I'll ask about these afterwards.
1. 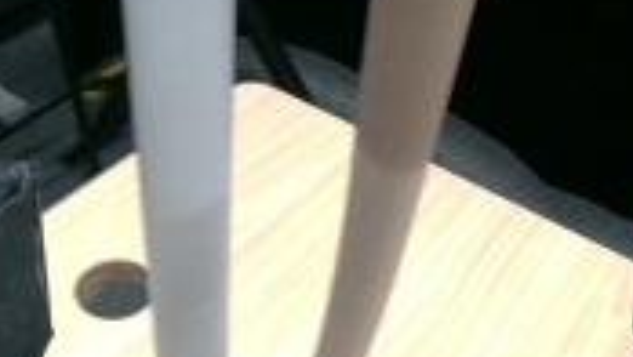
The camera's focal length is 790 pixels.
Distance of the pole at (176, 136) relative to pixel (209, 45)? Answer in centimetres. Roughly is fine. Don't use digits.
Two centimetres
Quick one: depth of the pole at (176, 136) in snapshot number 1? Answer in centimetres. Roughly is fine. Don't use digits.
Fifteen centimetres
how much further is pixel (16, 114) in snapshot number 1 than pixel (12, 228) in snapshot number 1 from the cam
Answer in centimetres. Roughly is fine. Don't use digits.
One hundred forty-nine centimetres
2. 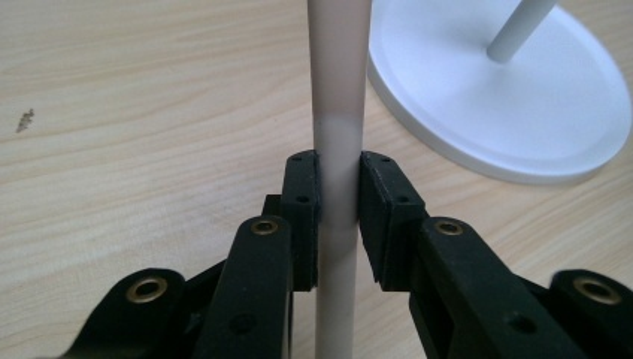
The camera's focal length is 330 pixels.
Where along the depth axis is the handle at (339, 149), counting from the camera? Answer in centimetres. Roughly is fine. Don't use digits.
Nine centimetres
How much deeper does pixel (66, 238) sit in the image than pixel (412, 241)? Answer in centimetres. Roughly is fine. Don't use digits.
Seven centimetres
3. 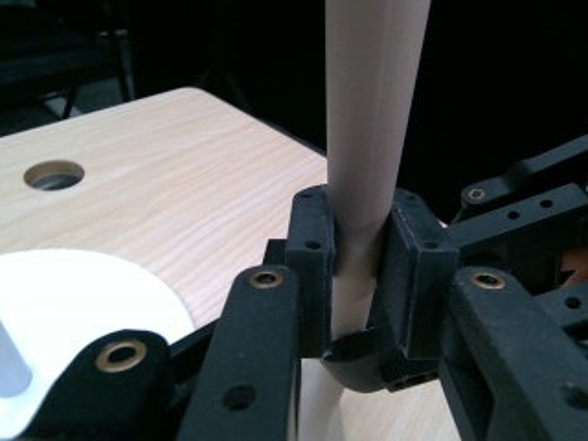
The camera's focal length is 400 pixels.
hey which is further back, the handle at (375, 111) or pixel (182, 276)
Pixel (182, 276)
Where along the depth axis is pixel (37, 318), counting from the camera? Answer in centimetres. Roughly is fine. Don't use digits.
Twenty-eight centimetres
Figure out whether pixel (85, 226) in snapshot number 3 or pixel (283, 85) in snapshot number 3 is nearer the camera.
Pixel (85, 226) in snapshot number 3
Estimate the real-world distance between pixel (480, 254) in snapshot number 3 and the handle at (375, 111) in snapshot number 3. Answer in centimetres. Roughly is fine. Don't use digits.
Eight centimetres
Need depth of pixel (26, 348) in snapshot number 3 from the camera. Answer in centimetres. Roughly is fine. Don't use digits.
Twenty-six centimetres
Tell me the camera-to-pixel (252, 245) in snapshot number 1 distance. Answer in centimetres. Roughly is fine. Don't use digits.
Fifty-four centimetres
